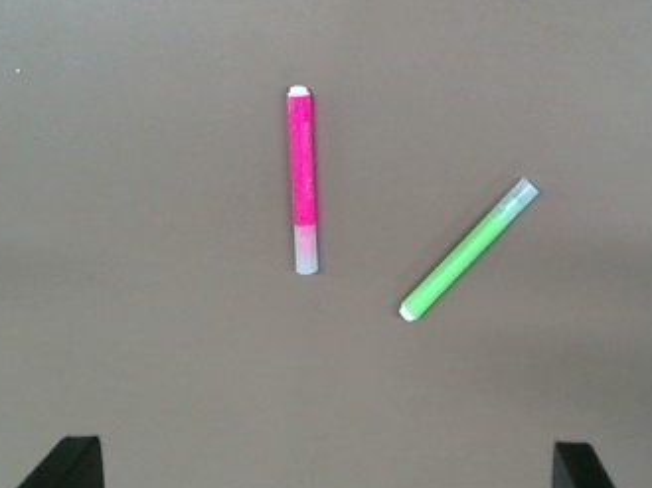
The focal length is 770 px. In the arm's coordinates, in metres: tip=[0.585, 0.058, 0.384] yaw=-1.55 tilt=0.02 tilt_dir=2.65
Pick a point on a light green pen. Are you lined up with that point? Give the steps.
Light green pen: at (492, 224)
Going straight down, the gripper lands at: (371, 193)
Offset right in the image ≈ 0.086 m
Offset up in the image ≈ -0.022 m
Image right, in the arm's axes = (cos(yaw), sin(yaw)) = (cos(-1.55), sin(-1.55)) = (0.021, -1.000)
Image up, in the arm's axes = (-sin(yaw), cos(yaw)) = (1.000, 0.021)
Move = offset right × image right + offset up × image up = 0.086 × (0.021, -1.000) + (-0.022) × (1.000, 0.021) = (-0.020, -0.086) m
New position = tip + move = (0.585, 0.058) + (-0.020, -0.086) = (0.565, -0.028) m
Length of the move = √((-0.020)² + (-0.086)²) = 0.088 m
Lined up (within 0.02 m)? 0.088 ≥ 0.02, so no
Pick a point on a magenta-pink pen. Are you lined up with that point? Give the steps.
Magenta-pink pen: at (299, 111)
Going straight down, the gripper lands at: (371, 193)
Offset right in the image ≈ -0.049 m
Offset up in the image ≈ 0.060 m
Image right, in the arm's axes = (cos(yaw), sin(yaw)) = (cos(-1.55), sin(-1.55)) = (0.021, -1.000)
Image up, in the arm's axes = (-sin(yaw), cos(yaw)) = (1.000, 0.021)
Move = offset right × image right + offset up × image up = -0.049 × (0.021, -1.000) + 0.060 × (1.000, 0.021) = (0.059, 0.050) m
New position = tip + move = (0.585, 0.058) + (0.059, 0.050) = (0.644, 0.108) m
Length of the move = √(0.059² + 0.050²) = 0.077 m
Lined up (within 0.02 m)? 0.077 ≥ 0.02, so no
